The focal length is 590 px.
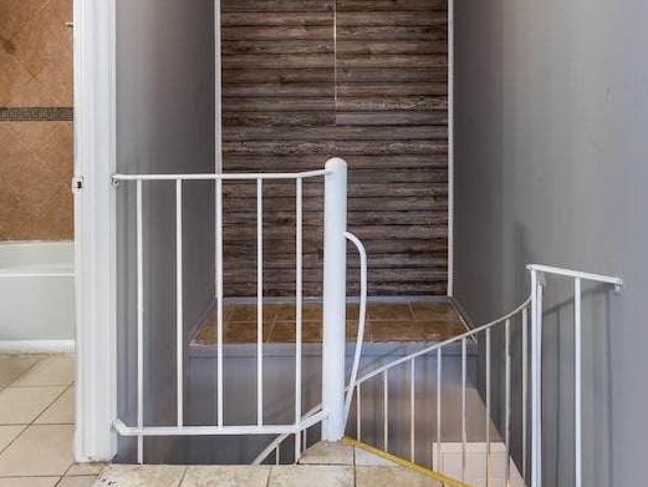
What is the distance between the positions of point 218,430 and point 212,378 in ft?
4.70

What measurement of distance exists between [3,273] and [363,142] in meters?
2.40

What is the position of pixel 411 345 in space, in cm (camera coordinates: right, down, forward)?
(49, 57, 334)

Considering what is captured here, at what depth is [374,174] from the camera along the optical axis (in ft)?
13.8

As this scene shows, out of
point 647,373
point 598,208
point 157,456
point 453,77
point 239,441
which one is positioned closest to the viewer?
point 647,373

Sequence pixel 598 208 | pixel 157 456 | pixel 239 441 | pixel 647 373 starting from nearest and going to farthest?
pixel 647 373 → pixel 598 208 → pixel 157 456 → pixel 239 441

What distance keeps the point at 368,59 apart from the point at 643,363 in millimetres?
3115

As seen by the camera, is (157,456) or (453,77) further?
(453,77)

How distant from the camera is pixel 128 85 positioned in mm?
2244

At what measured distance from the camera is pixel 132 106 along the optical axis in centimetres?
229

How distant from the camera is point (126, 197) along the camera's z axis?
221 centimetres

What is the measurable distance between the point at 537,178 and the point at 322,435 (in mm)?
1276

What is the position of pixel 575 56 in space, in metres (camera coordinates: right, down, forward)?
(0.82, -0.61, 1.92)

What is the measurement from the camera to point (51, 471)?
6.31 ft

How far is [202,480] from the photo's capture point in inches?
72.5

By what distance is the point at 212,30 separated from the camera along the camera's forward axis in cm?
403

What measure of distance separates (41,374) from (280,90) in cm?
237

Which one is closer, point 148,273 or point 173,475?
point 173,475

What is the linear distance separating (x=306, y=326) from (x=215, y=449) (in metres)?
0.86

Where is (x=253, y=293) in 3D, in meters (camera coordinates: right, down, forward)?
(-0.51, 0.36, 4.29)

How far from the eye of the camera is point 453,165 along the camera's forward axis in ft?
13.6

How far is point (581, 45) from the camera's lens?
1869mm
